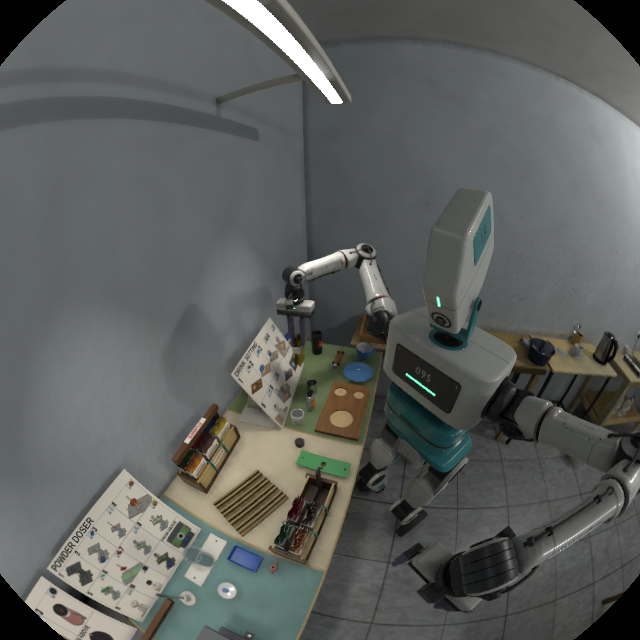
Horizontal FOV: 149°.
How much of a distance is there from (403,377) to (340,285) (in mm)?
1195

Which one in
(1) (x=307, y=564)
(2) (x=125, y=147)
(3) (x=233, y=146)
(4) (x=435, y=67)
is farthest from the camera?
(4) (x=435, y=67)

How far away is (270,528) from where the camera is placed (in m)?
0.53

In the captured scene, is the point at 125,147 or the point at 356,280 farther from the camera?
the point at 356,280

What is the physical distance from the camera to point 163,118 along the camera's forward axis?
0.43 metres

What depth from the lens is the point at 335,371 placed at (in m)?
1.20

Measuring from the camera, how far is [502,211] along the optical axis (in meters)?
1.14

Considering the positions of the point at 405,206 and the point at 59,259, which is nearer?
the point at 59,259

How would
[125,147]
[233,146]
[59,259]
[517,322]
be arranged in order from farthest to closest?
[517,322] > [233,146] > [125,147] > [59,259]

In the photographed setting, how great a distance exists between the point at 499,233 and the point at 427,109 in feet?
2.93

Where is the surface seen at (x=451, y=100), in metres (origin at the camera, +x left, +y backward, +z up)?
(-0.792, -0.908, 1.323)

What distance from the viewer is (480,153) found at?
101.9 centimetres

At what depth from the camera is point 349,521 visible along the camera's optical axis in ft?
3.67

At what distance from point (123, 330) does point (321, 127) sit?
61.04 inches

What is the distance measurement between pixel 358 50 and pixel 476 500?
304.1 cm

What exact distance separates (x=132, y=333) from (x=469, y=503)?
195.9 centimetres

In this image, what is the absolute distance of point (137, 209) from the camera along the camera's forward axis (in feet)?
1.53

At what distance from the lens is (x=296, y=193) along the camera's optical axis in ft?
4.48

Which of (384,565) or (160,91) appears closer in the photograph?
(160,91)

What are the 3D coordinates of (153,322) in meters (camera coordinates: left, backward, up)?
(0.470, -0.586, -0.007)

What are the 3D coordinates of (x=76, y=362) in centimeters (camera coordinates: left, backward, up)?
(54.9, -35.5, -9.6)

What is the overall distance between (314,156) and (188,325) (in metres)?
1.30

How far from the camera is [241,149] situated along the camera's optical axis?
2.620ft
